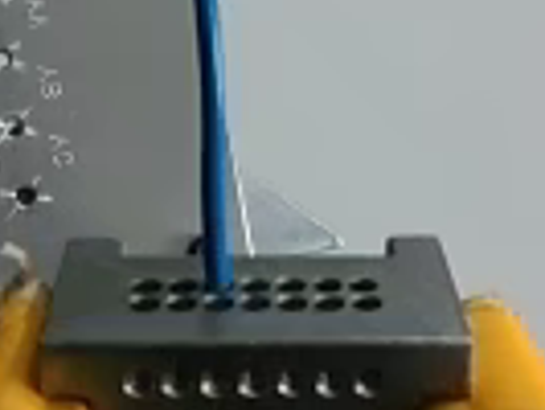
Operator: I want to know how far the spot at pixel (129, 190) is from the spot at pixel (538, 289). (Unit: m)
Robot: 0.142 metres
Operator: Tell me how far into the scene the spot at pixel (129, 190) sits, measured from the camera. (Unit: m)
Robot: 0.356 metres
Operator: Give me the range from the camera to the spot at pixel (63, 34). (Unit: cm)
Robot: 35.3 centimetres
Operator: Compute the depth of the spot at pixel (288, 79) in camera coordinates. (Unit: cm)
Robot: 38.6 centimetres
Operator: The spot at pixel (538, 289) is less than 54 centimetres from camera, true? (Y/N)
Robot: Y
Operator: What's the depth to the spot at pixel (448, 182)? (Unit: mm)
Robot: 400 millimetres
